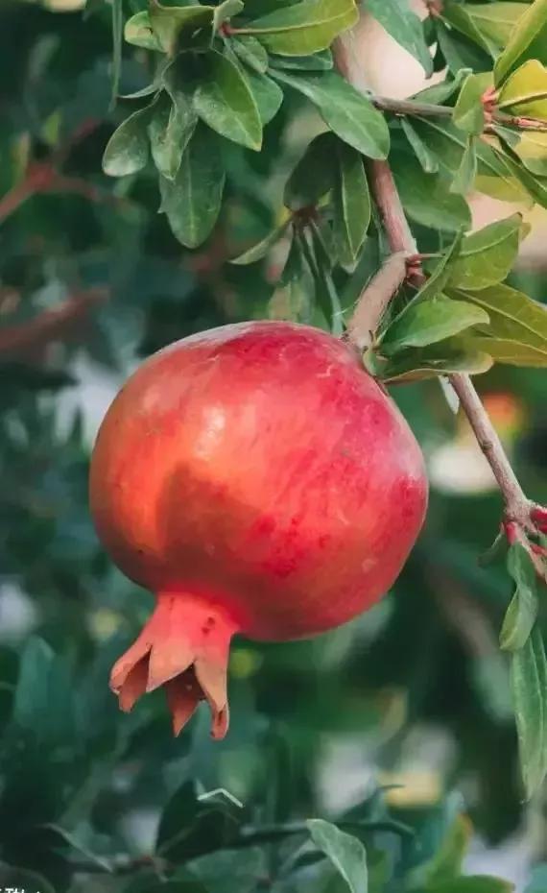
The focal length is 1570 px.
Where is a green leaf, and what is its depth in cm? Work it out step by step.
Position in the image: (530, 710)
Endpoints: (532, 794), (534, 629)
Span in pixels = √((534 - 532)² + (794 - 629)²) = 165 px
Actual span ≈ 4.4 cm
Depth = focal length × actual span / span in pixels = 1570 × 4.4 / 165 = 41.9 cm
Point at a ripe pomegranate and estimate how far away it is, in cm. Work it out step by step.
Position in the image: (249, 500)
Endpoints: (129, 708), (324, 333)
Span in pixels = √((324 - 129)² + (708 - 333)²) = 423 px
Actual span ≈ 10.3 cm
Depth = focal length × actual span / span in pixels = 1570 × 10.3 / 423 = 38.2 cm
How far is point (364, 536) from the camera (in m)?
0.38
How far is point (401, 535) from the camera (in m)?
0.40
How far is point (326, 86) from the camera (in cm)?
43.2
